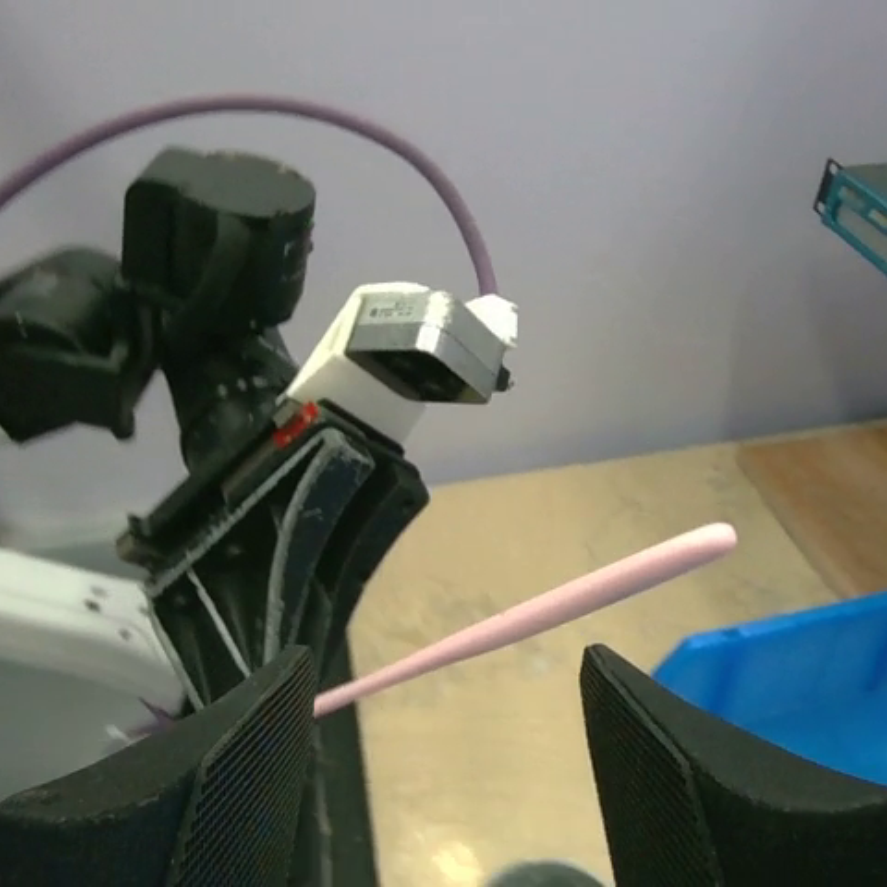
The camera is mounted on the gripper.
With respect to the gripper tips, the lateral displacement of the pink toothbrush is 2.5 inches right.
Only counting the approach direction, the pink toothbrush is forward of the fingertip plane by 2.0 inches.
